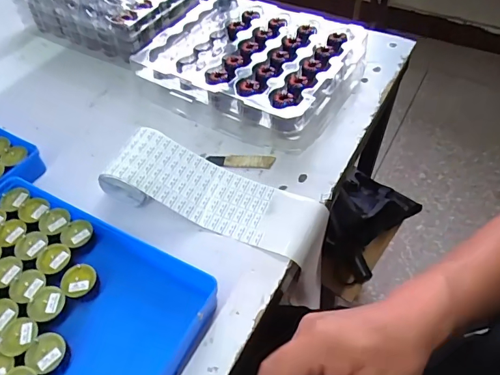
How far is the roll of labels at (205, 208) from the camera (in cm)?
50.4
